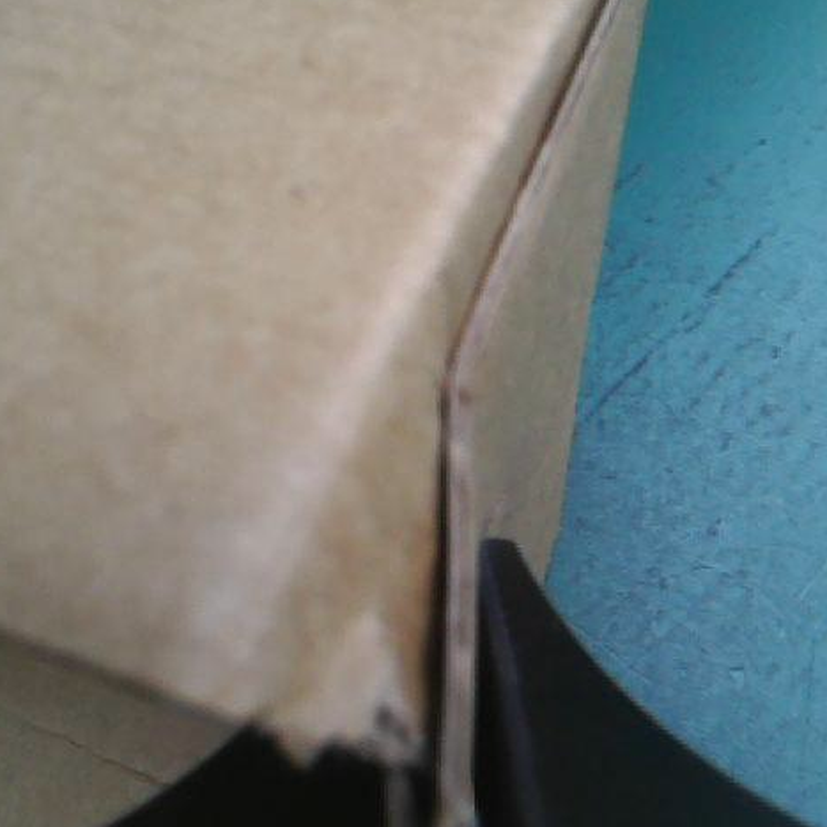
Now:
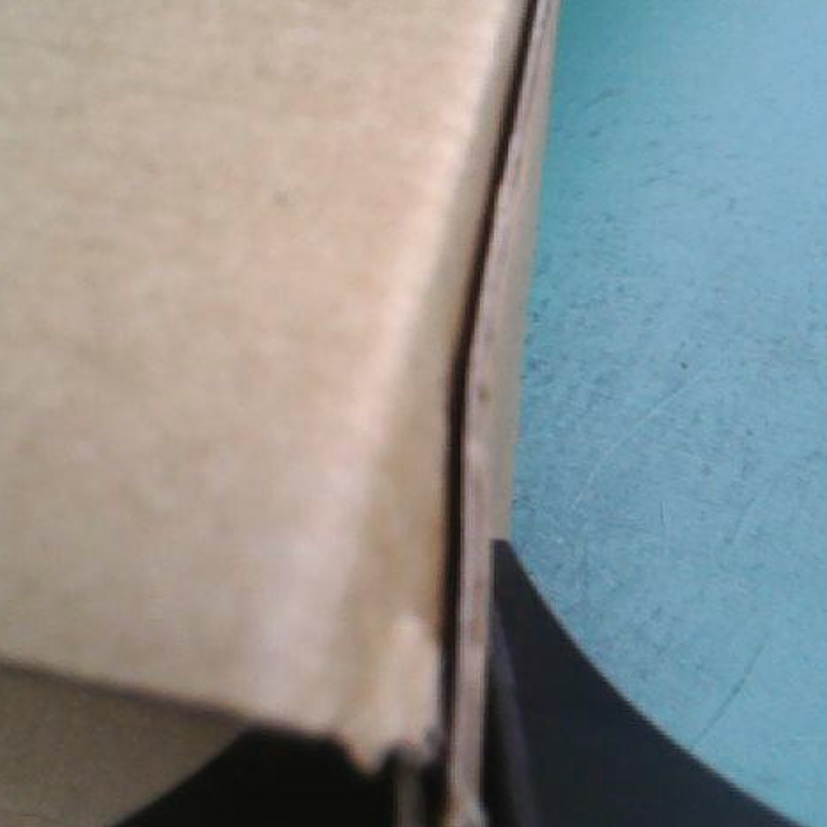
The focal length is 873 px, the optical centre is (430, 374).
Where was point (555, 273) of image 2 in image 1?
[807, 302]
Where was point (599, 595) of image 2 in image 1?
[819, 710]
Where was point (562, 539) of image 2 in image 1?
[779, 630]
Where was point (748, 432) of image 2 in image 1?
out of view
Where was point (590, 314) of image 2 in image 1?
out of view
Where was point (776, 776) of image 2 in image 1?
out of view
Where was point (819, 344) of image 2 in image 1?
out of view
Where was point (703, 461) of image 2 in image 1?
out of view
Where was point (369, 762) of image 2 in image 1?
on the gripper
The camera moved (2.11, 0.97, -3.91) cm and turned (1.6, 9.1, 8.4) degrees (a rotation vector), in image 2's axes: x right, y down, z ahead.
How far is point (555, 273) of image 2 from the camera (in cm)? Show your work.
Match in image 1: (807, 302)
Lens distortion: small
With the camera's turn undone = (807, 302) rotated by (-1.6, -9.1, -8.4) degrees = (640, 288)
Parallax in x = 640 − 555 = 85 px
Pixels from centre = 640 − 430 = 210 px
Depth = (focal length × move right − pixels from centre × move ahead) ÷ parallax = (873 × 2.11 − 210 × (-3.91)) ÷ 85 = (1842.03 − (-821.1)) ÷ 85 = 2663.13 ÷ 85 = 31.3 cm
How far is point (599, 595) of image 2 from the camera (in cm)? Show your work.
Match in image 1: (819, 710)
Lens distortion: small
With the camera's turn undone = (819, 710) rotated by (-1.6, -9.1, -8.4) degrees = (709, 670)
Parallax in x = 709 − 599 = 110 px
Pixels from centre = 709 − 430 = 279 px
Depth = (focal length × move right − pixels from centre × move ahead) ÷ parallax = (873 × 2.11 − 279 × (-3.91)) ÷ 110 = (1842.03 − (-1090.89)) ÷ 110 = 2932.92 ÷ 110 = 26.7 cm
